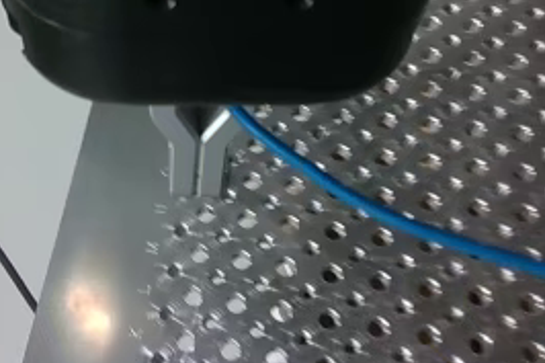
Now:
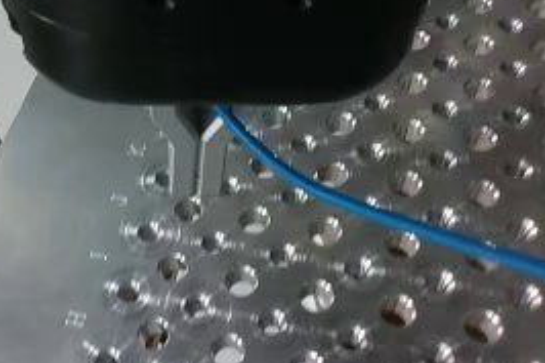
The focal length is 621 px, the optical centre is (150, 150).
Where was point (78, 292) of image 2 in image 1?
out of view
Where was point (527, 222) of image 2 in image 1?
out of view
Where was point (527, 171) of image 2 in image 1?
[406, 353]
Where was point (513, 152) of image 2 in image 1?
[397, 337]
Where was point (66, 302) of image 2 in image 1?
out of view
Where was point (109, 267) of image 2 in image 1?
out of view
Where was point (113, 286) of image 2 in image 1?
out of view
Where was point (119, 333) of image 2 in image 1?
out of view
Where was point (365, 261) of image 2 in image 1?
out of view
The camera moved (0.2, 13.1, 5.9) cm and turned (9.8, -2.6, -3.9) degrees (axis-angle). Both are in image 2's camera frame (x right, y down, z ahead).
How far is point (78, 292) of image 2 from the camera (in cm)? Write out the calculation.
Same point in image 1: out of view, so can't triangulate
Depth by eye ~ 18.3 cm
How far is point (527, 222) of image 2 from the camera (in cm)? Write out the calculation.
Same point in image 1: out of view, so can't triangulate
Depth by eye ~ 17.2 cm
